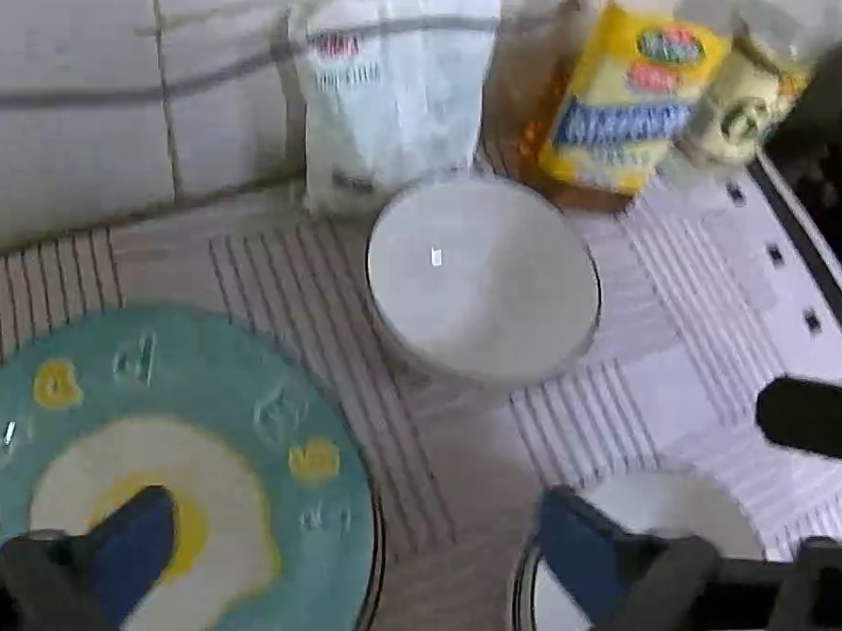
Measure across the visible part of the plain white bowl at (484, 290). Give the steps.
Physical span ≈ 11.9 cm
Edge pixels: (371, 294), (596, 272)
Span in pixels = √((596 − 371)² + (294 − 272)²) = 226 px
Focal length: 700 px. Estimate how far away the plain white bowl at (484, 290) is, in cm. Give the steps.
Depth = focal length × physical span / span in pixels = 700 × 11.9 / 226 = 36.9 cm
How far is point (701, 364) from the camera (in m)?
0.398
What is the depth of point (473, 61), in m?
0.339
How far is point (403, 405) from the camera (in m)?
0.365
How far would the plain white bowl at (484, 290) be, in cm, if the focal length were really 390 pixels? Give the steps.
Depth = focal length × physical span / span in pixels = 390 × 11.9 / 226 = 20.5 cm
